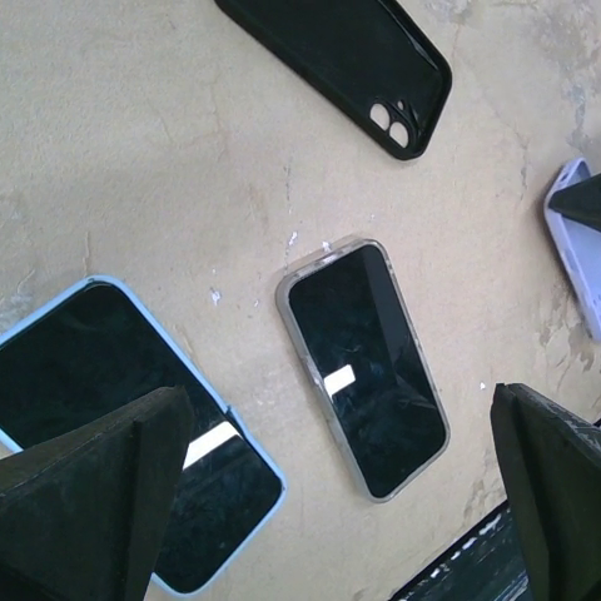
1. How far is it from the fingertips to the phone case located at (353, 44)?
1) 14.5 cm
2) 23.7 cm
2
